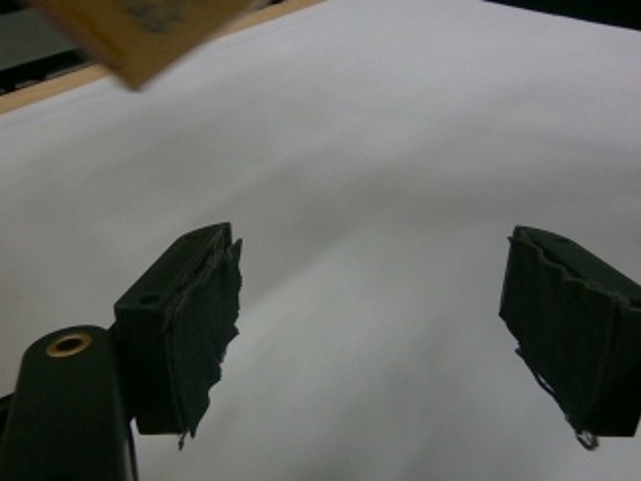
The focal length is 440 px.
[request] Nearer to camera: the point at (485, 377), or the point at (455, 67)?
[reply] point at (485, 377)
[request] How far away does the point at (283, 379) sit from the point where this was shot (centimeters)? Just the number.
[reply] 19
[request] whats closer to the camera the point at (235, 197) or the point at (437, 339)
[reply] point at (437, 339)
